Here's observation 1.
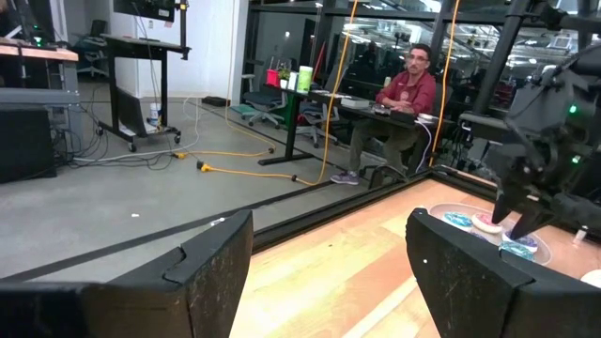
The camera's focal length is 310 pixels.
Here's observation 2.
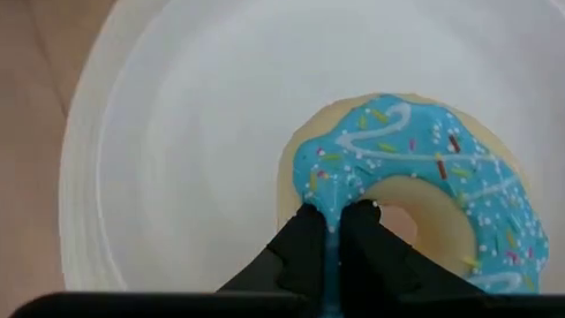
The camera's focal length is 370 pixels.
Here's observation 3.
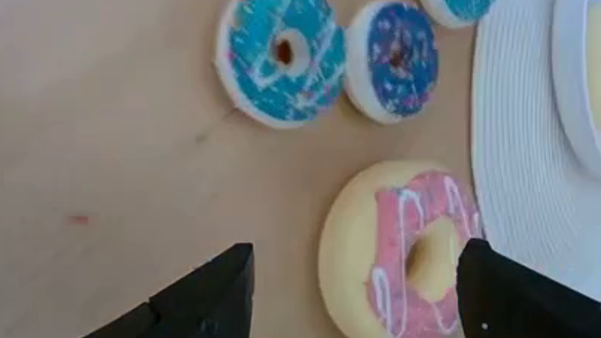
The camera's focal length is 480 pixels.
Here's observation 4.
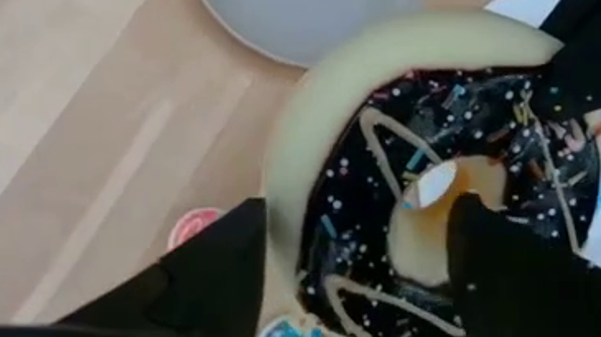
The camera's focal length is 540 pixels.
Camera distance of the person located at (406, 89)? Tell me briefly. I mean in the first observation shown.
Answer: It's about 2.21 meters away.
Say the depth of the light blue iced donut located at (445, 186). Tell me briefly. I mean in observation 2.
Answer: I'd estimate 0.10 meters.
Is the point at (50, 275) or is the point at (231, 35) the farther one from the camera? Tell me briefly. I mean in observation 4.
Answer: The point at (231, 35) is farther.
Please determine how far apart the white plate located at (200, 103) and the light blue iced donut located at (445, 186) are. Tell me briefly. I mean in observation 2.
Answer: My estimate is 0.12 meters.
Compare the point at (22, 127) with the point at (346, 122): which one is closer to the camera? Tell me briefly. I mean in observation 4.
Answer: Should be the point at (346, 122).
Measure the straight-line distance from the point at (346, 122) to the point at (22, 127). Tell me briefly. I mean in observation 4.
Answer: My estimate is 0.30 meters.
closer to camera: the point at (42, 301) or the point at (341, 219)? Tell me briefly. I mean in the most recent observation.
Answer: The point at (341, 219) is nearer.
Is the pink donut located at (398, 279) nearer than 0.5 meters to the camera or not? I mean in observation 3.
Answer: Yep.
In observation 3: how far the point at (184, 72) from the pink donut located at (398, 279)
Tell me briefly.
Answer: About 0.11 meters, straight-line.
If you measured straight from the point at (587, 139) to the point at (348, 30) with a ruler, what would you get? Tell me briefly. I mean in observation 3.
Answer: Just about 0.19 meters.
